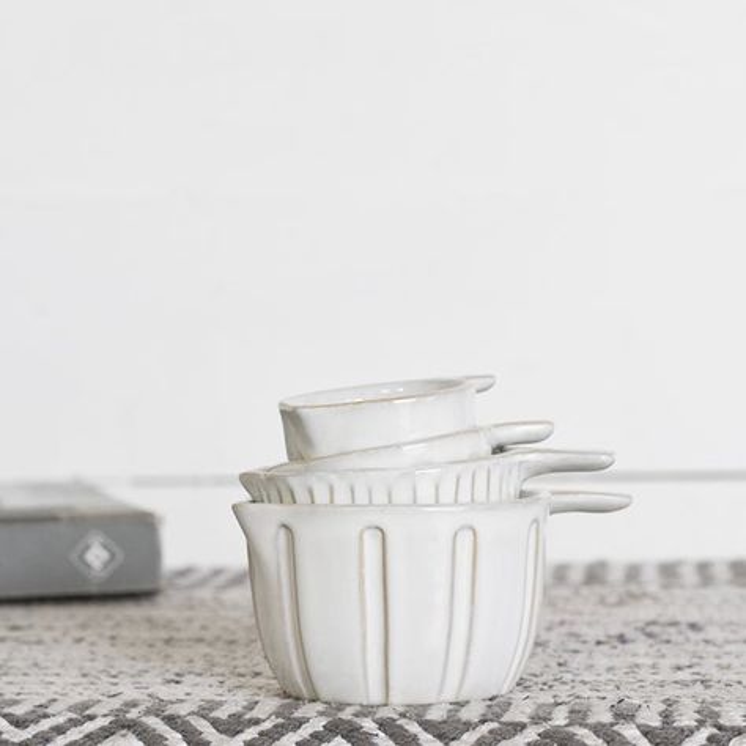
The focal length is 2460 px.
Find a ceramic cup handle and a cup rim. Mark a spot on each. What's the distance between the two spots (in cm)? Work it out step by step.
Ceramic cup handle: pixel (559, 460), depth ≈ 81.5 cm
Cup rim: pixel (408, 505), depth ≈ 78.1 cm
Difference across the image ≈ 5.2 cm
Depth difference = 81.5 - 78.1 = 3.4 cm
Straight-line distance = √(difference across the image² + depth difference²) = √(5.2² + 3.4²) = 6.2 cm
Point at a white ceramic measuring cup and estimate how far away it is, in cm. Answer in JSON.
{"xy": [400, 594], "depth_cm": 78.4}
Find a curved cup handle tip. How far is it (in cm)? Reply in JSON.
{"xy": [587, 502], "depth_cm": 84.5}
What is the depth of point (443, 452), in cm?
79.1
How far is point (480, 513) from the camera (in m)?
0.79
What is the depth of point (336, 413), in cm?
78.9
